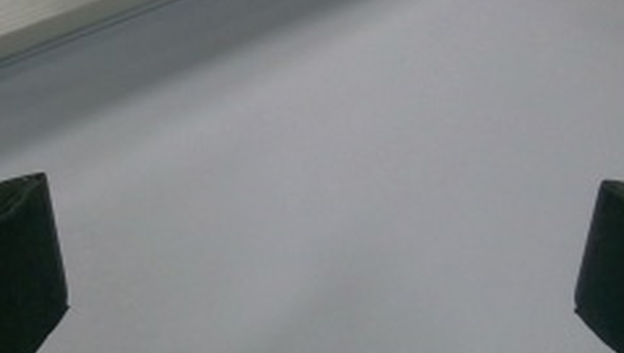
Compute the depth difference, the spot at pixel <212, 100> minus the spot at pixel <578, 325>. Report lengths in mm. Reply in plain English.
Answer:
I'd say 41 millimetres.
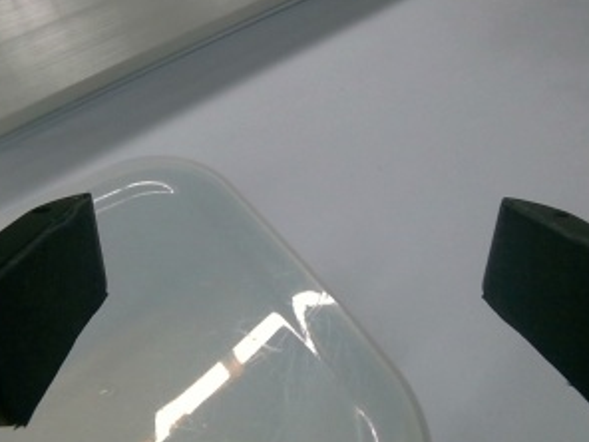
Compute the depth difference, the spot at pixel <381, 279> minus the spot at pixel <56, 275>. Report lengths in mm. Reply in plain English.
Answer:
I'd say 112 millimetres.
